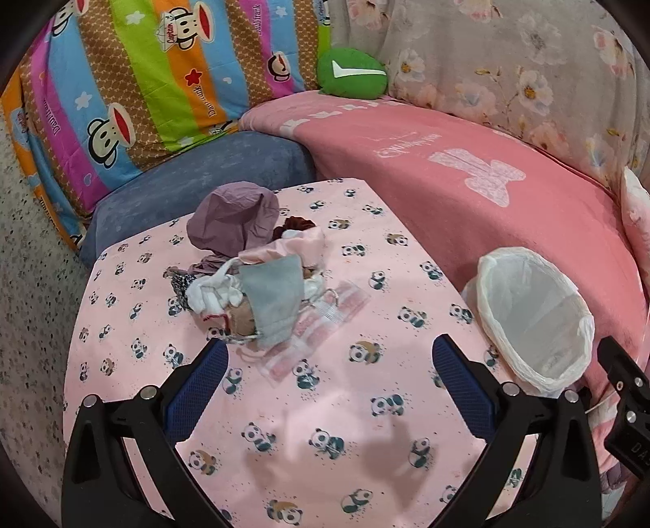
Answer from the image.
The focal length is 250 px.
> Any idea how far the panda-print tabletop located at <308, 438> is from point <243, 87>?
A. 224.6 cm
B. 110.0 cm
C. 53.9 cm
B
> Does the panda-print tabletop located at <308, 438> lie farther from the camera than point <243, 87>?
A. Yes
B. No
B
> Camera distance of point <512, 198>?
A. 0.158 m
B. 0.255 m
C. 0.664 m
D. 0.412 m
D
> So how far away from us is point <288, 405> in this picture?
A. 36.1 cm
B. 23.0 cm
B
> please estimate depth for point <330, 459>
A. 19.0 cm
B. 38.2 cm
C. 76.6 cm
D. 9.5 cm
A
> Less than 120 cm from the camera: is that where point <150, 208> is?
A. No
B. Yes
B
